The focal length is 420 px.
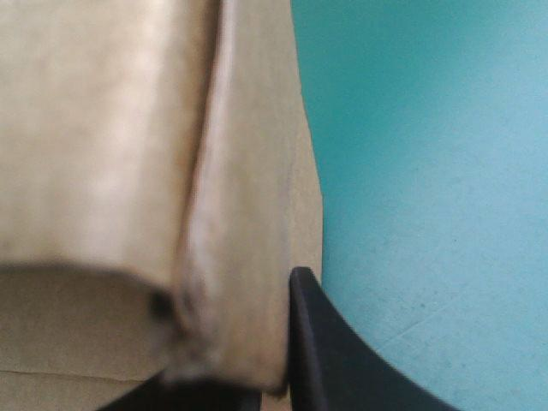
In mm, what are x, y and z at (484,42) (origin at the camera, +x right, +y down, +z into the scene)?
(142, -96, 287)

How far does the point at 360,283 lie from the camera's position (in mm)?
230

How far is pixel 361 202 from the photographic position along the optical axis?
0.252 m

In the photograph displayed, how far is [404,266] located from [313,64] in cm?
15.8

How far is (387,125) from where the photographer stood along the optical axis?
27.2 centimetres

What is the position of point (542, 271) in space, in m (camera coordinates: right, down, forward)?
(0.137, 0.043, 0.217)

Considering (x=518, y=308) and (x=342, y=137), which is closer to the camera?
(x=518, y=308)

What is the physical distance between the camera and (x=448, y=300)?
0.716 feet

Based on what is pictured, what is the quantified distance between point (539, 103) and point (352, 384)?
257 mm

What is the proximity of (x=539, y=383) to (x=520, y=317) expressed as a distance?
30 millimetres

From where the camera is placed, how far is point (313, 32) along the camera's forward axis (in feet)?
1.052

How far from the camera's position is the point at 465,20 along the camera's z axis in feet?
0.982

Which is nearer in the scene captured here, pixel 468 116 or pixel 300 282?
pixel 300 282

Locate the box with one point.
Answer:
(232,258)

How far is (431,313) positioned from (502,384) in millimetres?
42

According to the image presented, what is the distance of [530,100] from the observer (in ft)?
0.856

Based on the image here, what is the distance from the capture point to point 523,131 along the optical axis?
0.830 ft
